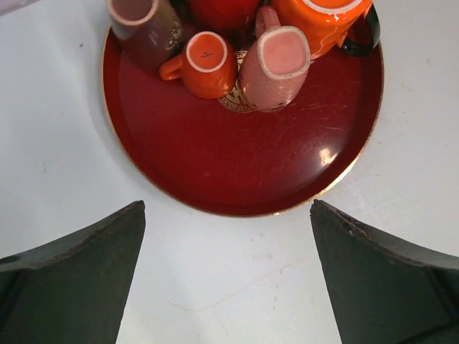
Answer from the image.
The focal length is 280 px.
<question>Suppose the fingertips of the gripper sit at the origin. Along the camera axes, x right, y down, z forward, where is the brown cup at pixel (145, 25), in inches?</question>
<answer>(-2.7, -5.5, 3.3)</answer>
